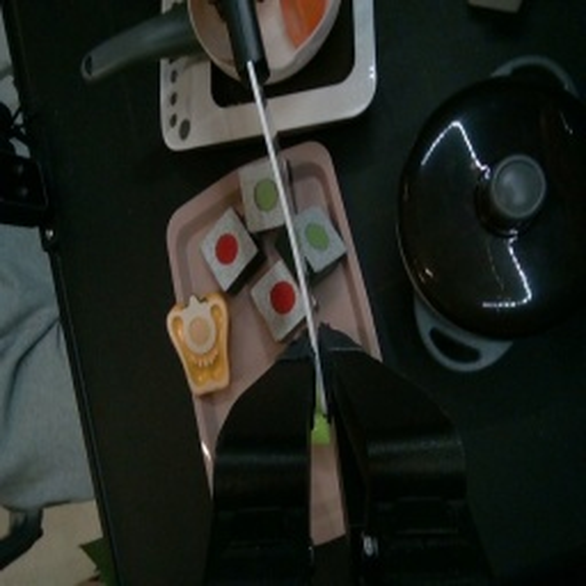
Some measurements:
How far away from the viewer does the spot at pixel [552, 399] sit in inches? 9.0 inches.
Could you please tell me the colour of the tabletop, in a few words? It is black.
Work out how far the little blocks near [271, 248] is from the camera's viewpoint. (in inches) 11.5 inches.
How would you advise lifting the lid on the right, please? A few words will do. Grip its central knob, please, and lift gently.
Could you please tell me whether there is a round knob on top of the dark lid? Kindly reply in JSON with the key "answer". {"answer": "yes"}
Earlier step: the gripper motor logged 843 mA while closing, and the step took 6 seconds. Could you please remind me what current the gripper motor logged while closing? The gripper motor logged 843 mA while closing.
Looking at this photo, what's the depth of the pot near [500, 202] in inches? 6.8 inches.
If I'm looking through this camera, how far away is the spot at pixel [225, 371] in inches? 11.1 inches.
